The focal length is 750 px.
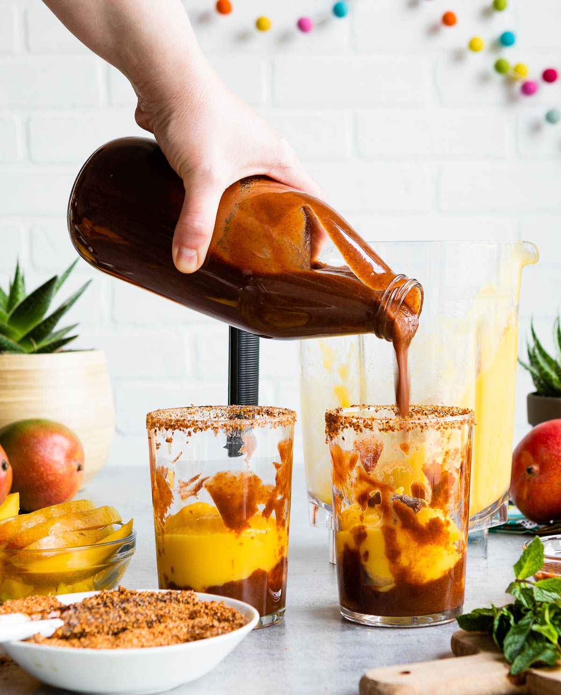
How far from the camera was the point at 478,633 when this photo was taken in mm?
455

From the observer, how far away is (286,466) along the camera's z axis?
1.79 ft

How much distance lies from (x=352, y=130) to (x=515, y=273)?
3.27ft

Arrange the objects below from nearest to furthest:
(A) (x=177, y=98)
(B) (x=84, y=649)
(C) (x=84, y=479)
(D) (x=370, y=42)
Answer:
(B) (x=84, y=649)
(A) (x=177, y=98)
(C) (x=84, y=479)
(D) (x=370, y=42)

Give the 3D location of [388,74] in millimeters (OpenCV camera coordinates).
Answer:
(230, -580, 1591)

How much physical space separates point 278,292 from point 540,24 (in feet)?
4.42

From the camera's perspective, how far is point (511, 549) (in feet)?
2.44

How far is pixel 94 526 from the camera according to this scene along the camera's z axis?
575 millimetres

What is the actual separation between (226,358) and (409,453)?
43.6 inches

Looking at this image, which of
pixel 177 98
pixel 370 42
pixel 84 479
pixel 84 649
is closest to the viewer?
pixel 84 649

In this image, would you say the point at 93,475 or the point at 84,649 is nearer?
the point at 84,649

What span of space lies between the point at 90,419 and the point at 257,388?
443 millimetres

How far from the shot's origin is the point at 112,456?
163 centimetres

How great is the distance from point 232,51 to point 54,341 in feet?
2.71

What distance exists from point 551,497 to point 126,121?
119 cm

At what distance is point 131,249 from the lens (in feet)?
1.93

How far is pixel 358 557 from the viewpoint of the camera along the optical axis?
52 cm

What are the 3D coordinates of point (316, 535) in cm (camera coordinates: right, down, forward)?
(4, 20, 80)

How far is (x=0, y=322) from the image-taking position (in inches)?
40.5

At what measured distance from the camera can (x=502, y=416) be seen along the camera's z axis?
68 cm

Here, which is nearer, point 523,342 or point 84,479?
point 84,479

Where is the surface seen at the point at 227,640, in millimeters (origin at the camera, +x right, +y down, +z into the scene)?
(-28, 158, 403)

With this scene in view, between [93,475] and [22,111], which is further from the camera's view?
[22,111]
